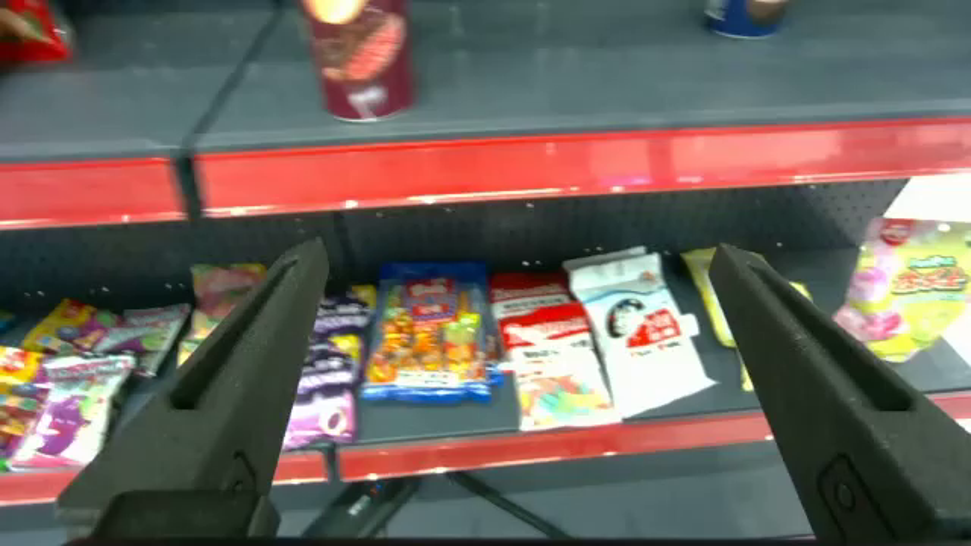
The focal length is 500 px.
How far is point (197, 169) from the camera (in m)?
0.317
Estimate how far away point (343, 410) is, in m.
0.623
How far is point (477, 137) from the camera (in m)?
0.319
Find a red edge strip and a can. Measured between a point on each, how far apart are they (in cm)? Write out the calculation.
Red edge strip: pixel (587, 164), depth: about 32.6 cm
Can: pixel (358, 28), depth: about 29.6 cm
Offset in the image plane: about 16.1 cm
Depth offset = 32.6 - 29.6 = 3.0 cm
Distance = sqrt(offset in the image plane^2 + depth offset^2) = sqrt(16.1^2 + 3.0^2) = 16.4 cm
